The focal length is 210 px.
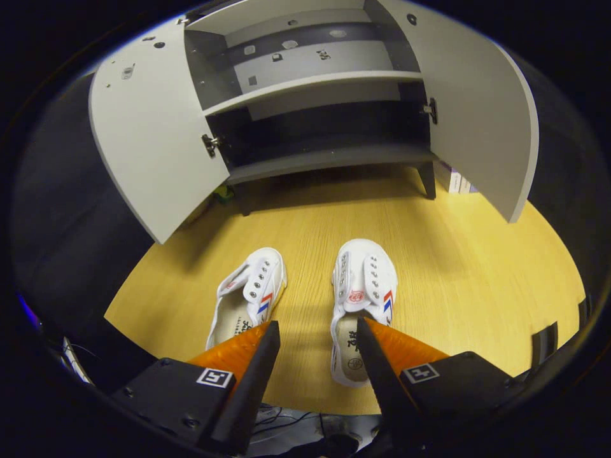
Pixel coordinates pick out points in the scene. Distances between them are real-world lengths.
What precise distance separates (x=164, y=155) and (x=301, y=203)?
1.139ft

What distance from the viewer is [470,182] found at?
213 millimetres

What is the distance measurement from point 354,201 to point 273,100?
454 millimetres

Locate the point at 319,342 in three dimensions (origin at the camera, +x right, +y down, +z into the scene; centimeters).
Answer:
(1.8, 17.4, 23.5)

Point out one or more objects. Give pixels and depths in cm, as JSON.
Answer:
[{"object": "yellow wood-grain floor", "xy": [451, 267], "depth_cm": 26.3}]

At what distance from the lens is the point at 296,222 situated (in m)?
0.460

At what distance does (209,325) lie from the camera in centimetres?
28.4

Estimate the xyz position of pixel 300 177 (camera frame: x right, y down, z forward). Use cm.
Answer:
(-1.6, -19.2, 64.6)

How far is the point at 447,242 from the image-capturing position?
30.4 cm

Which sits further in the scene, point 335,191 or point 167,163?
point 335,191

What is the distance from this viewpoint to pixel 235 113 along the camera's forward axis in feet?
1.570

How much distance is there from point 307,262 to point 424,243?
215 mm

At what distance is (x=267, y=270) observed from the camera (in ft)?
0.967

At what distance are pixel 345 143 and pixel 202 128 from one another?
1.115 ft

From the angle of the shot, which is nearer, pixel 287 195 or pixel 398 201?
pixel 398 201

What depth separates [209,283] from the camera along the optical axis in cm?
36.4

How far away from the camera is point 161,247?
51.8 cm
